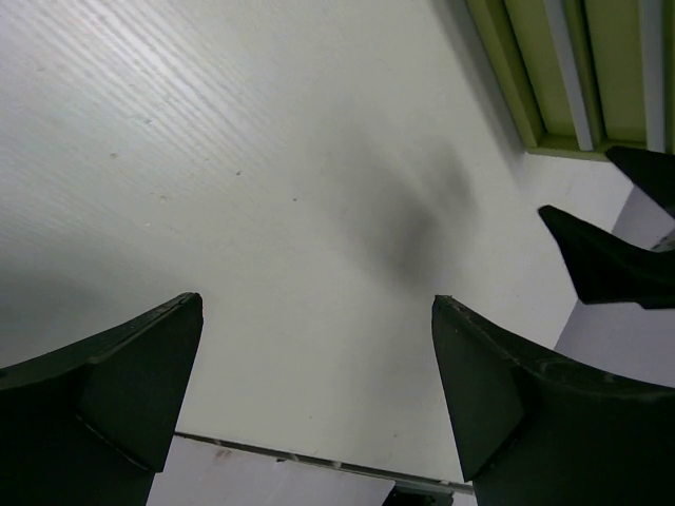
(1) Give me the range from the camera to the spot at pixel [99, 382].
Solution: Close to 0.085 m.
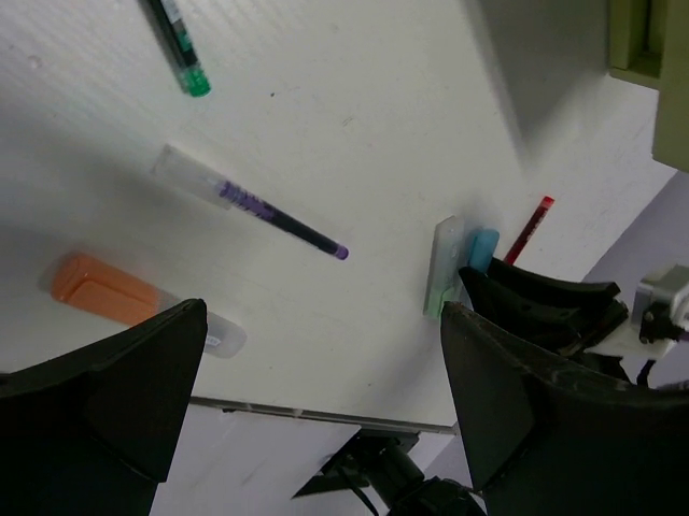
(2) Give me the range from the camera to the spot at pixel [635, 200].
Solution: Close to 0.646 m.
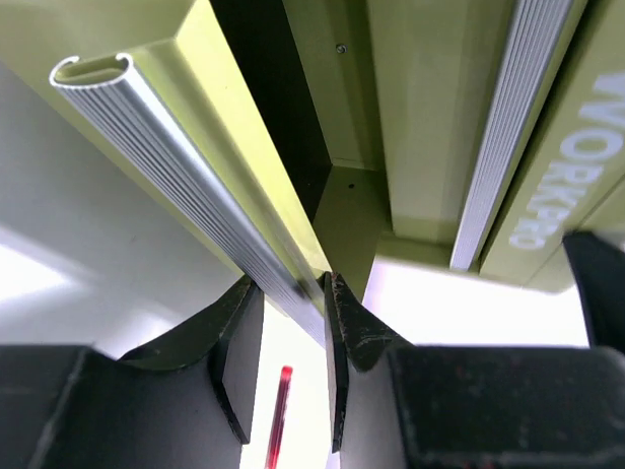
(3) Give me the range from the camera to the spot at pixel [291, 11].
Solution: Close to 0.195 m.
